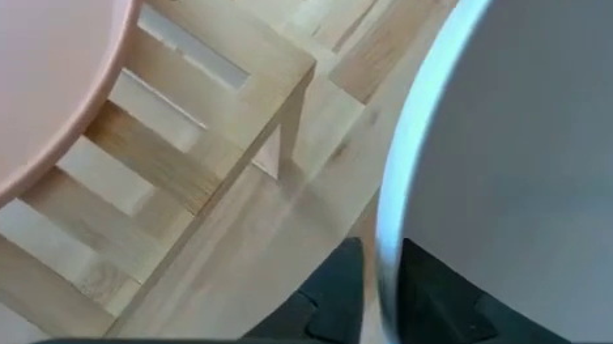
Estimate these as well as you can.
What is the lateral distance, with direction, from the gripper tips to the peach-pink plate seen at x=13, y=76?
4.6 inches left
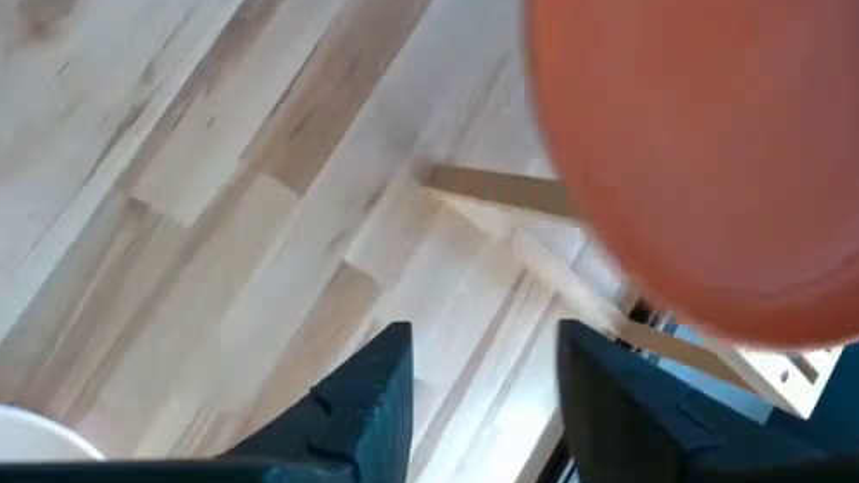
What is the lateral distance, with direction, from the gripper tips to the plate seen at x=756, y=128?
3.6 inches right
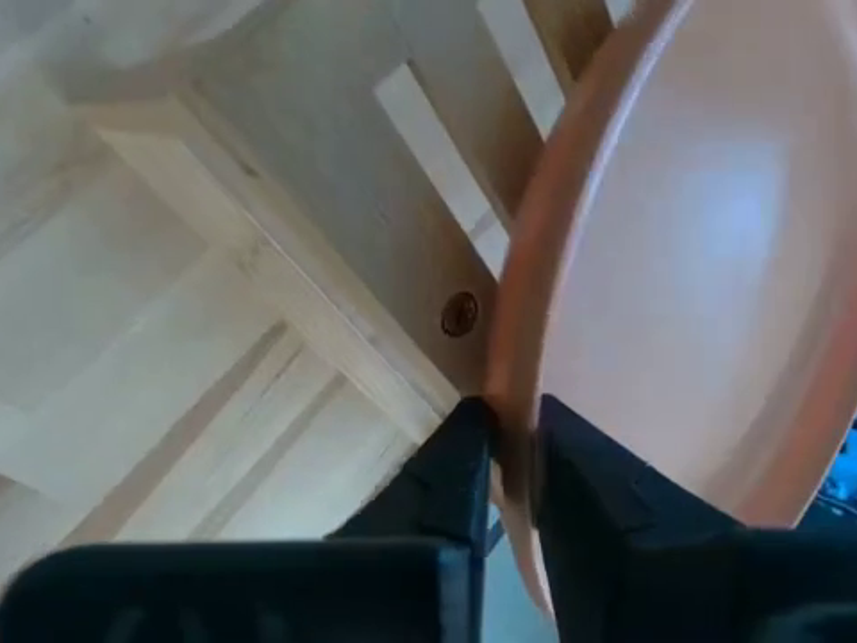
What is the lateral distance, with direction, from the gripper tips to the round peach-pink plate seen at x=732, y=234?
2.6 inches right
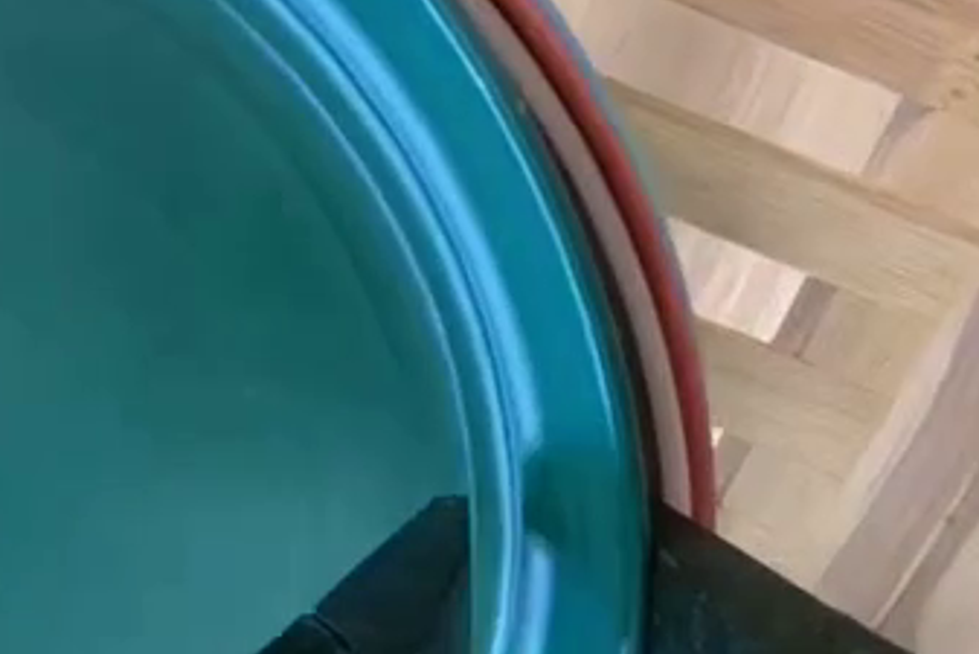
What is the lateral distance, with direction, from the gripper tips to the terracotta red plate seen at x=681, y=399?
0.4 inches right
